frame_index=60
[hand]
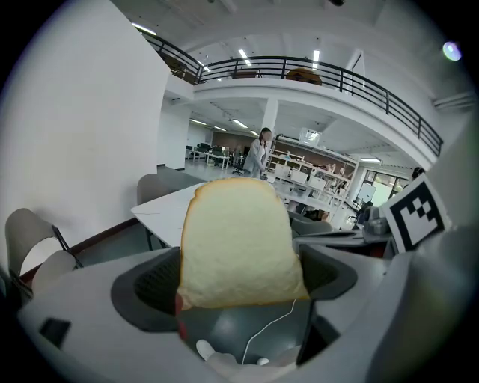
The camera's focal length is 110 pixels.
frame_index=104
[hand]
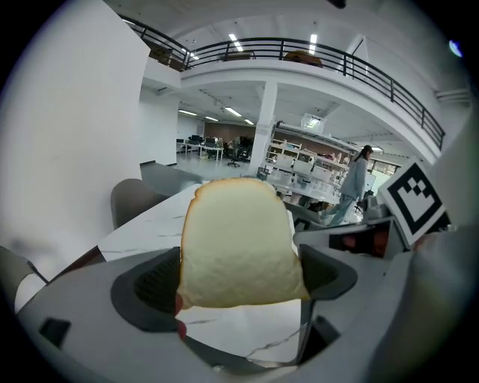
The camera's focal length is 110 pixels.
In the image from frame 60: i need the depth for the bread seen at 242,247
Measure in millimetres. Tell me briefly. About 96 mm.
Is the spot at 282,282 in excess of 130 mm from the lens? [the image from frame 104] no
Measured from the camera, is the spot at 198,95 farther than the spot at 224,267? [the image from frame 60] yes
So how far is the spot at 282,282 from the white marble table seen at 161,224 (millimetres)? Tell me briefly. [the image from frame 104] About 501 mm, straight-line.
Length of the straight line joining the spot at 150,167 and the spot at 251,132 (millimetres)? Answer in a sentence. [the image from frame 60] My estimate is 4964 mm.
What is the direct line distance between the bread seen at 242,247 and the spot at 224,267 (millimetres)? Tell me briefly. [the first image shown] Close to 25 mm.
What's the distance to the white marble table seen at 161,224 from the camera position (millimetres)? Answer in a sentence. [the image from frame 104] The depth is 414 mm.
